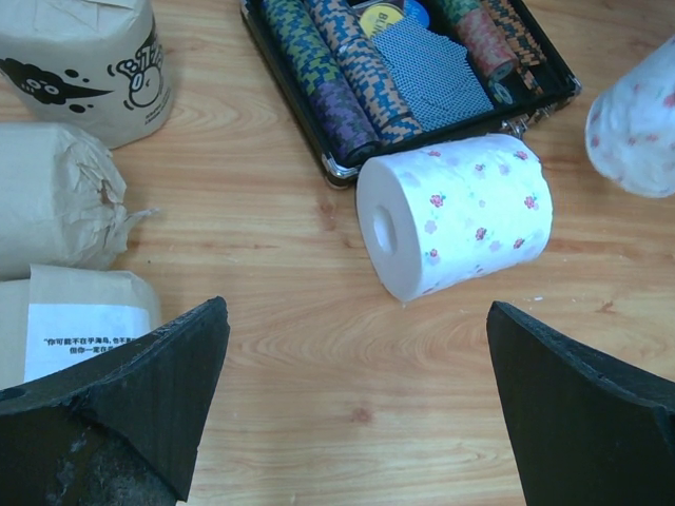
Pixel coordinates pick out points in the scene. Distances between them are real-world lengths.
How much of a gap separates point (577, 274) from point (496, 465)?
7.84 inches

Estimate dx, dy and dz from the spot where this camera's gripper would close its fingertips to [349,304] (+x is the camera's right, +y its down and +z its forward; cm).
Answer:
(0.4, 2.3, 22.8)

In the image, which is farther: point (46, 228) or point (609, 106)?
point (609, 106)

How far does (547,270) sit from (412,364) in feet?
0.552

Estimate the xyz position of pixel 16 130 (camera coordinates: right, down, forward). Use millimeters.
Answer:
(-185, -71, 271)

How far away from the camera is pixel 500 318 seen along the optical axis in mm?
135

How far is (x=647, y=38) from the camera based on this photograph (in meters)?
0.578

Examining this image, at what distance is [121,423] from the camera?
0.083 m

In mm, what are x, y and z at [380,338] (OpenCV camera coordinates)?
(35, 71, 372)

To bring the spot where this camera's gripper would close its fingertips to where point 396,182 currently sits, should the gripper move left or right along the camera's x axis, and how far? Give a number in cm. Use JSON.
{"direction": "right", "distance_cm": 3.4}

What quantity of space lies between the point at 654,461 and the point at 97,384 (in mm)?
90

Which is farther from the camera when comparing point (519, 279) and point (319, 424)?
point (519, 279)

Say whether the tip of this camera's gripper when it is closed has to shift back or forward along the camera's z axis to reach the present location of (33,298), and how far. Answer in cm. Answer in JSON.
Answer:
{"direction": "forward", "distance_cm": 8.1}

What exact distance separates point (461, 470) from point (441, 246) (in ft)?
0.598

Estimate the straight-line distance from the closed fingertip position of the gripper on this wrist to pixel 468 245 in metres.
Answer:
0.187

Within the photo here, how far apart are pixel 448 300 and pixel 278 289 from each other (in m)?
0.147

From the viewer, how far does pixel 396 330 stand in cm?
37.7

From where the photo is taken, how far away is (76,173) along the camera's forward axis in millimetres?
280

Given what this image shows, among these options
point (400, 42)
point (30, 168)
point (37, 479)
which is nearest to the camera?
point (37, 479)

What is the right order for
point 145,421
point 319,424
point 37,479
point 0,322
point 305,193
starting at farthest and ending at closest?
point 305,193 → point 319,424 → point 0,322 → point 145,421 → point 37,479

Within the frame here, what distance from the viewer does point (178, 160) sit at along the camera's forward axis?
1.282ft

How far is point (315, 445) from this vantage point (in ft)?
1.101

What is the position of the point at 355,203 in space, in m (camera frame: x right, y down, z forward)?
(0.017, -0.044, 0.409)

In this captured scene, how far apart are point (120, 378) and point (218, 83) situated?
39.0cm

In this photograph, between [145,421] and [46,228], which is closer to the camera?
[145,421]

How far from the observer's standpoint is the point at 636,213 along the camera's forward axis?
472 millimetres

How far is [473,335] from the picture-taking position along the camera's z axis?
0.389 metres
